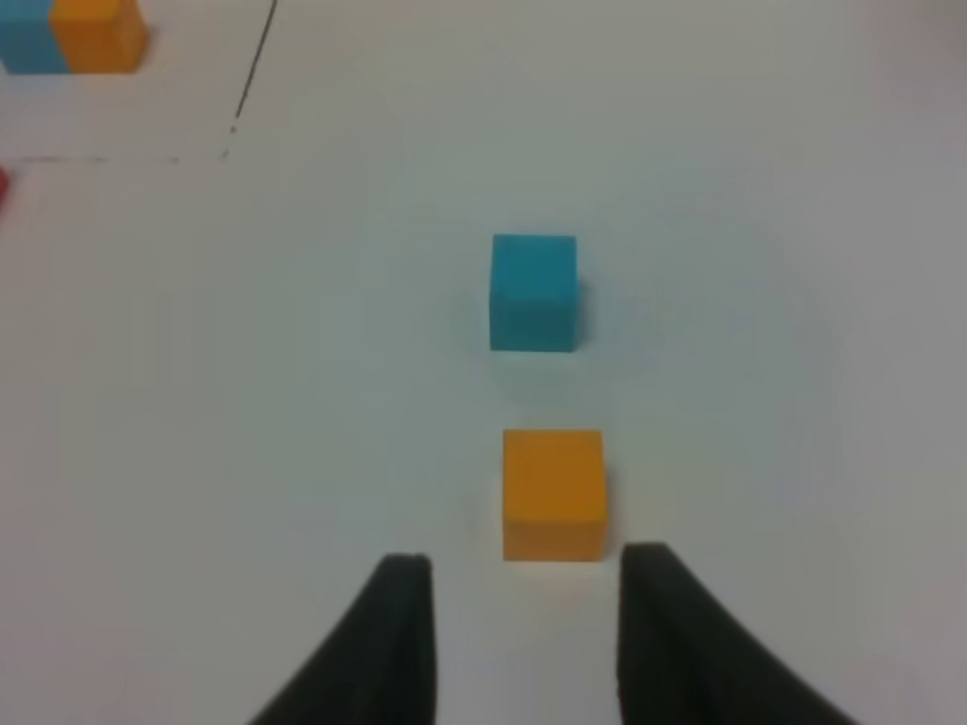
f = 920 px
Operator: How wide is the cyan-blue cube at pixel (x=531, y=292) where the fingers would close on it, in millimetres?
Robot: 40
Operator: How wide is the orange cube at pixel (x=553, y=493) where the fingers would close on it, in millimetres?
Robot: 39
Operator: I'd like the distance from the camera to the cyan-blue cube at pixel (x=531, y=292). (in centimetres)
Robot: 40.8
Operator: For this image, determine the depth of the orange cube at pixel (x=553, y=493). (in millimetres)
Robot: 350
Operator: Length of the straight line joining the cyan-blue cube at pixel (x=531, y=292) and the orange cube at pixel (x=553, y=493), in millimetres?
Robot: 100
